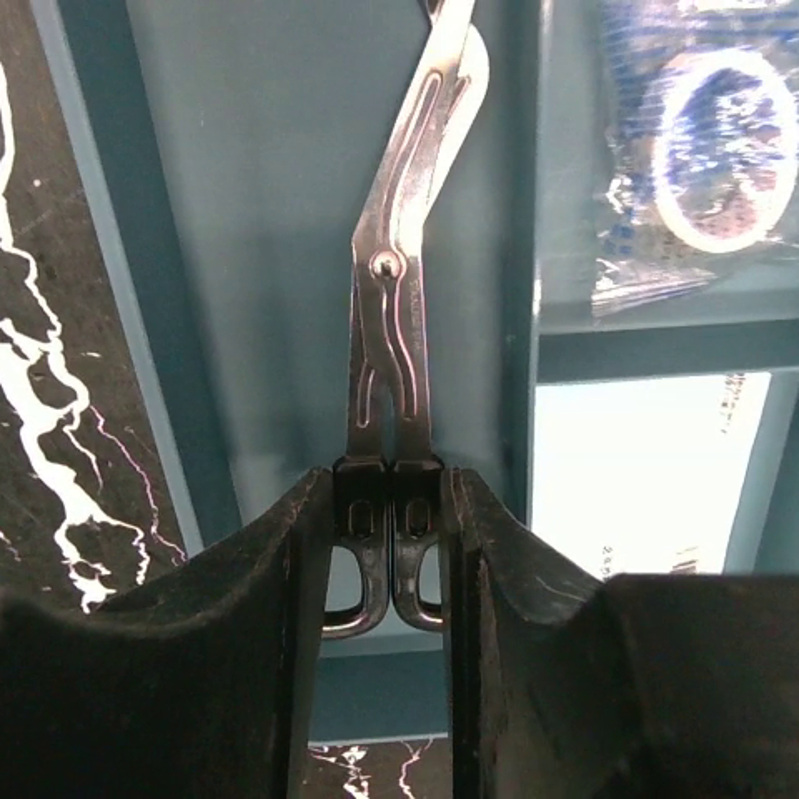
how far away is the metal scissors from the camera in this shot
(Unit: centimetres) Number only.
14.6
